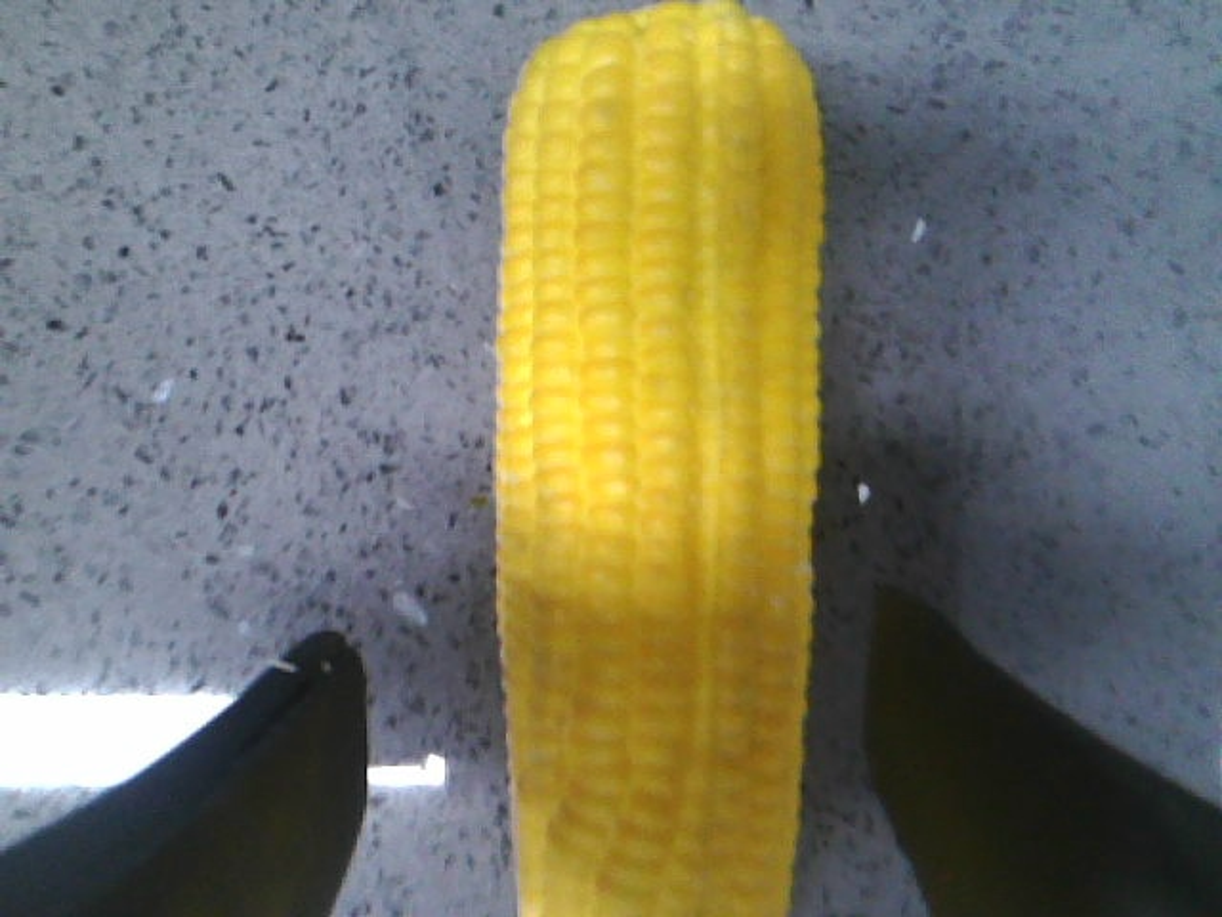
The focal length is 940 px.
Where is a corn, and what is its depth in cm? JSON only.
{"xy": [659, 409], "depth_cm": 13.0}
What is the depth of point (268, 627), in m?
0.166
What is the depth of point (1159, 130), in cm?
19.0
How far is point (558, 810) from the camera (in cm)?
13.2
